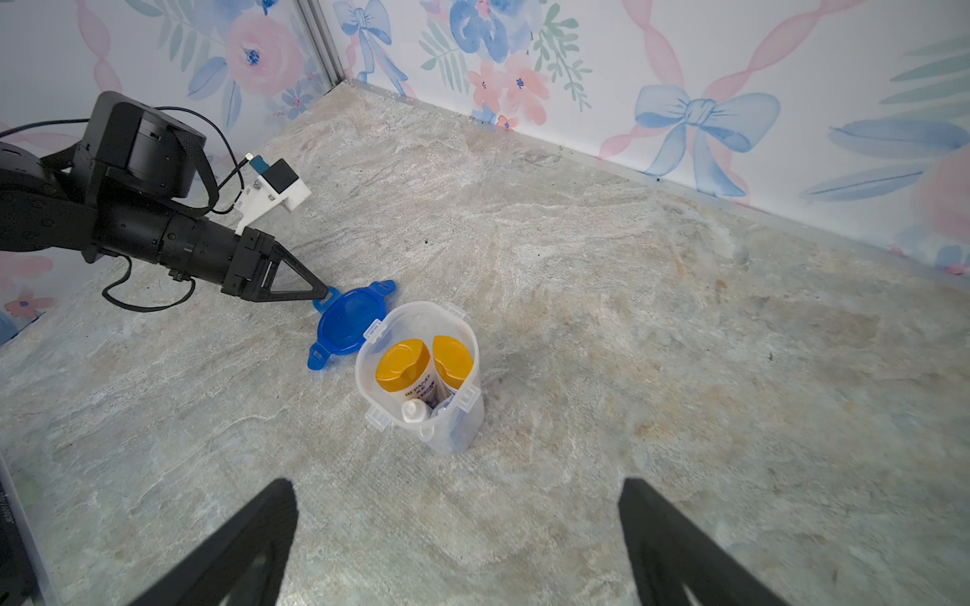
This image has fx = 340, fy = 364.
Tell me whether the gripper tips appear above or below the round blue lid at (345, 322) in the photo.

Below.

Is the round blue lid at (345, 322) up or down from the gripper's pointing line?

Down.

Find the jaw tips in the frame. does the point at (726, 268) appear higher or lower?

Higher.

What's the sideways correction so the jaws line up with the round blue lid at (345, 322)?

Left by 144 millimeters.

